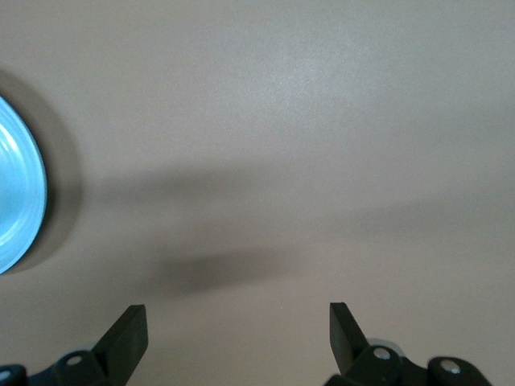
| the blue plate seen at 17,189 side-to-side offset from the fingertips | left 0.20 m |
| approach-axis distance from fingertips to the blue plate seen at 17,189 | 0.12 m |
